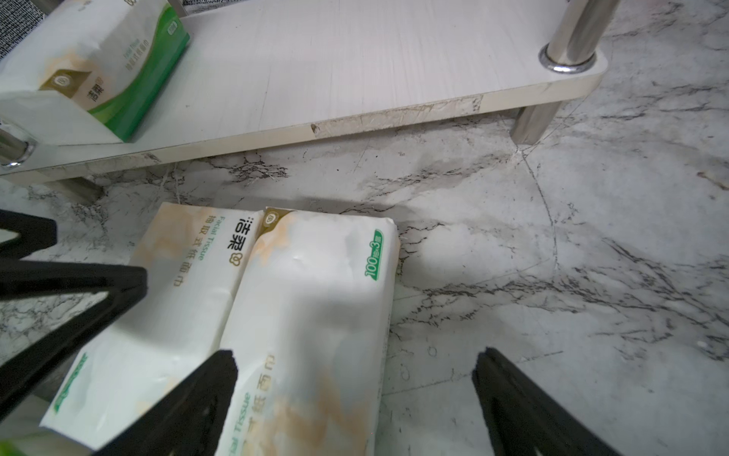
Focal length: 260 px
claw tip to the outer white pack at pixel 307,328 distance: 4.3cm.
